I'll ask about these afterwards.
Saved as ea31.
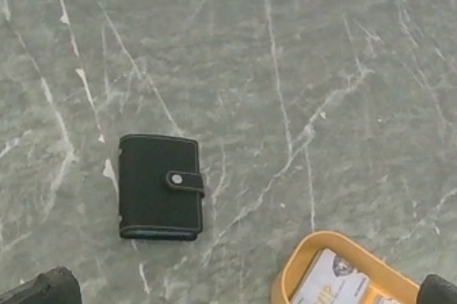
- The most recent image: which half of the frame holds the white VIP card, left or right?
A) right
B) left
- A
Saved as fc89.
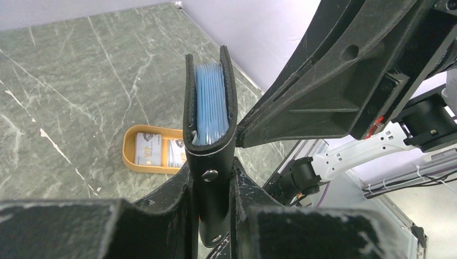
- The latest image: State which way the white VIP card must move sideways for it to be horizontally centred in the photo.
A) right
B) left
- A
